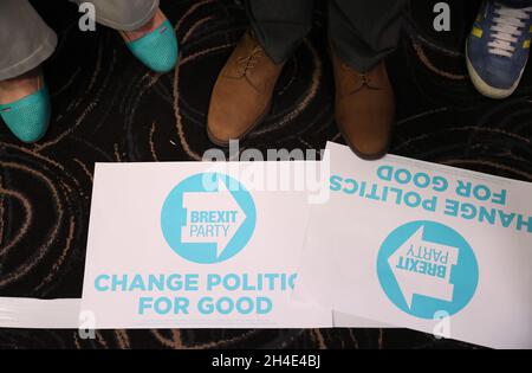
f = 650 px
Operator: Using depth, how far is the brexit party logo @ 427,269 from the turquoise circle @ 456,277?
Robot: ~50 millimetres
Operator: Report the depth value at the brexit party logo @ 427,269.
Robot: Around 1098 millimetres.
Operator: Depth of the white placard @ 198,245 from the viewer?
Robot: Approximately 1114 millimetres.
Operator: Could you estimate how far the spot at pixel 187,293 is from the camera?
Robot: Looks like 1101 millimetres.
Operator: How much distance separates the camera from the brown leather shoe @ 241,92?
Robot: Looks like 1130 millimetres.
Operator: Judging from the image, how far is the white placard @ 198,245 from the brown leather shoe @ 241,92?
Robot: They're about 273 millimetres apart.
